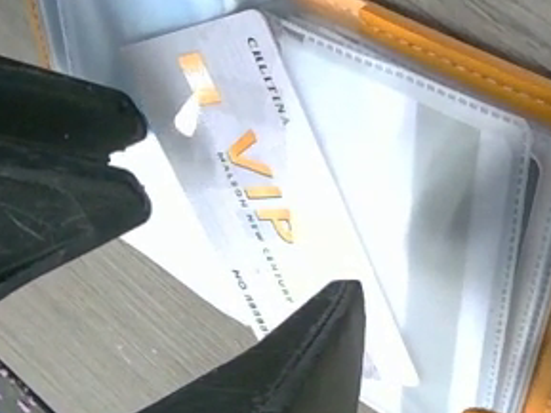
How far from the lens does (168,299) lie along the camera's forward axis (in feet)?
0.872

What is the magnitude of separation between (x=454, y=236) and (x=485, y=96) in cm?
2.9

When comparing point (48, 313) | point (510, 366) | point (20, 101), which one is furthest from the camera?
point (48, 313)

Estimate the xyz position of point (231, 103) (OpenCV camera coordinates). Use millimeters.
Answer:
(-8, -21, 173)

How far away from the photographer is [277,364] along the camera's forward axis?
0.104 metres

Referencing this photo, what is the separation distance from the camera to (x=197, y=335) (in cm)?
26.6

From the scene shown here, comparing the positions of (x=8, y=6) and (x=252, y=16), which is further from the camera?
(x=8, y=6)

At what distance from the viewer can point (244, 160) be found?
7.08 inches

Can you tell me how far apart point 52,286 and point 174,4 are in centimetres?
18.0

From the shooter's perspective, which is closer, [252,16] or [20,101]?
[252,16]

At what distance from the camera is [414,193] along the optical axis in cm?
14.9

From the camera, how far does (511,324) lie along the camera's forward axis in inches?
5.85

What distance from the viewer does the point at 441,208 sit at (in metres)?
0.146

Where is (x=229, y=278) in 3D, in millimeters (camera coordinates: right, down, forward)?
(-10, 18, 209)

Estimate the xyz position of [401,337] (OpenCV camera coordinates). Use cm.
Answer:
(2.6, 2.8, 17.2)

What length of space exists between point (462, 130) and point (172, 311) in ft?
0.505

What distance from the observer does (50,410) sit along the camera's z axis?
41.3cm

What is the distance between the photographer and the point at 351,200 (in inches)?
6.39

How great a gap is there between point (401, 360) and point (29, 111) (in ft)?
0.318

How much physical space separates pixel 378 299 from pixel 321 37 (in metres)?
0.057

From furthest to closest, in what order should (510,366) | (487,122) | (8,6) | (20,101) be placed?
(8,6)
(20,101)
(510,366)
(487,122)

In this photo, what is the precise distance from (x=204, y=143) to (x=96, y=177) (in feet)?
0.079

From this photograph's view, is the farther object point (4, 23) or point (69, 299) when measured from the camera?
point (69, 299)
